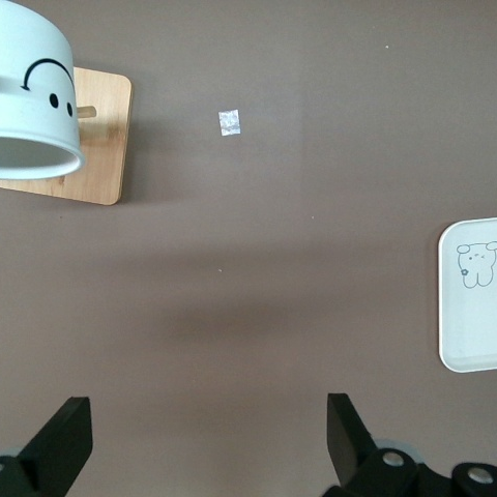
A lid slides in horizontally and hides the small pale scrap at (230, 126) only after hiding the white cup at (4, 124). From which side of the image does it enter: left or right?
Left

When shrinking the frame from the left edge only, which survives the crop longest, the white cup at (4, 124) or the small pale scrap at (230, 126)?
The small pale scrap

